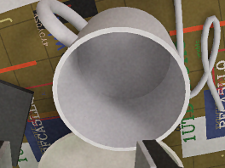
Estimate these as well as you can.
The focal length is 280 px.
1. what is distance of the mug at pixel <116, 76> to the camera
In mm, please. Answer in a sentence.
The camera sees the mug at pixel <116, 76> at a depth of 248 mm.
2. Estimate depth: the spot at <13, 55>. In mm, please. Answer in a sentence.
The spot at <13, 55> sits 249 mm from the camera.
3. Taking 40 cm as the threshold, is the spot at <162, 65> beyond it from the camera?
no
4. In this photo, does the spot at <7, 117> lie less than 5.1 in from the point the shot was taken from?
no
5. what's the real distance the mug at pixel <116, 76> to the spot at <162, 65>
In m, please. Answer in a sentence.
Going straight from the mug at pixel <116, 76> to the spot at <162, 65> covers 0.042 m.
